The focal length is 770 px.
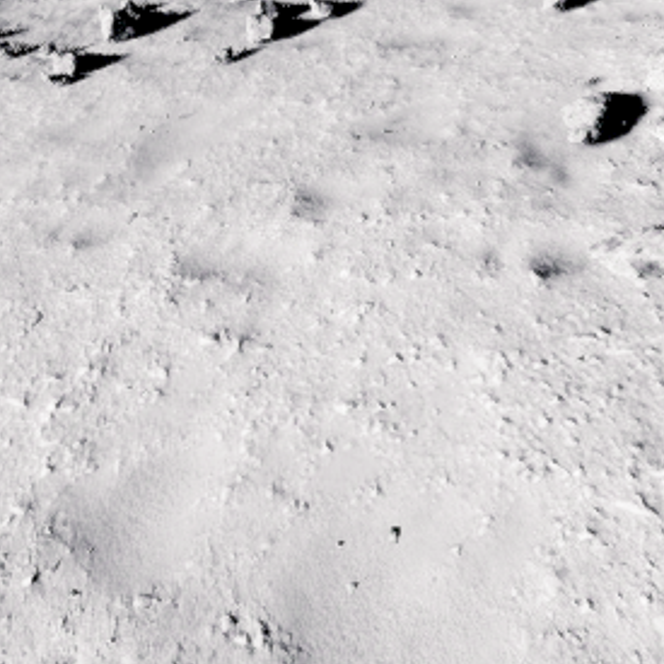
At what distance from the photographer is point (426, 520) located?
14.0 ft

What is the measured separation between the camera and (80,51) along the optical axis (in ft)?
38.4

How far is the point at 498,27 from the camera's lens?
8.35 metres

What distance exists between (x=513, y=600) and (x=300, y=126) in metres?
5.33

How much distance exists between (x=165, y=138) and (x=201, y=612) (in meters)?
5.47

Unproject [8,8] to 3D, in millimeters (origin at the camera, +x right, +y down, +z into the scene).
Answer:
(-6443, -6511, 15319)

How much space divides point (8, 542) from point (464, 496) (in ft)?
8.78

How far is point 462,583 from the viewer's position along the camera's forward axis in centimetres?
399

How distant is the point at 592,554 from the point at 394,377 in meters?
1.61

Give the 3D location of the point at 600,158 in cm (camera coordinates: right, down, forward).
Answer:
(216, -139, 588)

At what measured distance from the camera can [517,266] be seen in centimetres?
526

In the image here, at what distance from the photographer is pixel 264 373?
5380mm

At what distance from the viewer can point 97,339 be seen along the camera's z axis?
615cm

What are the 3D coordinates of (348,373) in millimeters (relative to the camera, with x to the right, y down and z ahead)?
(130, 220, 5134)

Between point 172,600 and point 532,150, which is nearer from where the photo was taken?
point 172,600

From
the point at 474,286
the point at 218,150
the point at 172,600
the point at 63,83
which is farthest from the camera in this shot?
the point at 63,83

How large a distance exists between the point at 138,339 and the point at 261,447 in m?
1.58

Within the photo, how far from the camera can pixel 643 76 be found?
21.7 feet

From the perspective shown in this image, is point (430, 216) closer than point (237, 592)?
No

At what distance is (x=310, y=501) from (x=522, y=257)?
2.13 meters

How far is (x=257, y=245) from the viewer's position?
640 centimetres

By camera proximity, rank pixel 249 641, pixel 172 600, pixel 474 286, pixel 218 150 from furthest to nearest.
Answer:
pixel 218 150
pixel 474 286
pixel 172 600
pixel 249 641

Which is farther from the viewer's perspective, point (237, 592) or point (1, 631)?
point (1, 631)
